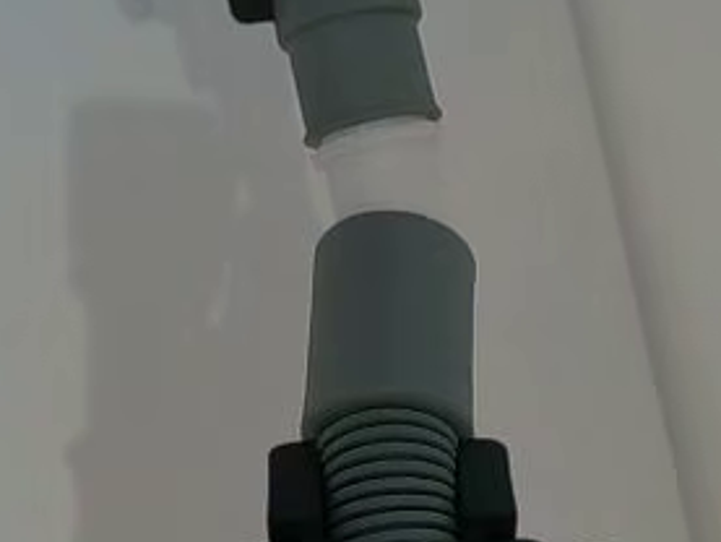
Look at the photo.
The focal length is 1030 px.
Which of these two is further from the camera: pixel (x=204, y=300), pixel (x=542, y=84)? Answer: Pixel (x=542, y=84) is the more distant one.
What depth would a depth sensor at the camera report for pixel (x=118, y=462)? In cm, please. Answer: Looks like 27.0 centimetres.
What is the Euclidean distance between pixel (x=16, y=282) and pixel (x=204, y=300)? In cm, please. Answer: Looks like 5.3 centimetres.
